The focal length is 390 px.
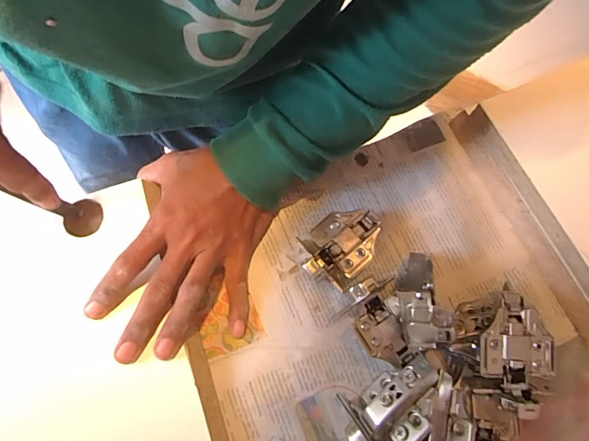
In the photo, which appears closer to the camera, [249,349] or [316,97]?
[316,97]

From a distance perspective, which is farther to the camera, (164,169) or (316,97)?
(164,169)

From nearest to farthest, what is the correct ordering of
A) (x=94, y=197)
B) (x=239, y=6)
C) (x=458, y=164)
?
1. (x=239, y=6)
2. (x=94, y=197)
3. (x=458, y=164)

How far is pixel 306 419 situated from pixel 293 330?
0.069 meters

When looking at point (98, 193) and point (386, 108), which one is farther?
point (98, 193)

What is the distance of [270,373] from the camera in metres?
0.318

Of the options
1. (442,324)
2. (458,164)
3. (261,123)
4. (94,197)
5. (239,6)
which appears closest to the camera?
(239,6)

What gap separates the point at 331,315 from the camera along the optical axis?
0.333 metres

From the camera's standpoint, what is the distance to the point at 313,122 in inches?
11.59

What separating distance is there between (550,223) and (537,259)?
1.48 inches

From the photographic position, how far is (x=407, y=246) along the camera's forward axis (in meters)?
0.357

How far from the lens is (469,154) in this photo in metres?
0.386

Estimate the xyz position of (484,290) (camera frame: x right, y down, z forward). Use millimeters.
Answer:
(167, 61, 342)

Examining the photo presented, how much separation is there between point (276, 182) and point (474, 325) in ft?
0.646

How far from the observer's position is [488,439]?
0.950 feet

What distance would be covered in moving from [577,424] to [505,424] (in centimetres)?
7.5

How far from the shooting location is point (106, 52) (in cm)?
24.3

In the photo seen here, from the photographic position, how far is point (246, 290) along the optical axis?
0.336 metres

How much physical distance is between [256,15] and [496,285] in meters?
0.295

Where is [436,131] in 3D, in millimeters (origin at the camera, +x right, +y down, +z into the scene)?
(144, -90, 395)

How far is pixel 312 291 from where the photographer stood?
0.340 metres

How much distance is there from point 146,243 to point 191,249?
0.034 meters

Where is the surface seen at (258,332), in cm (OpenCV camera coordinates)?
(-3.0, 9.5, 33.0)
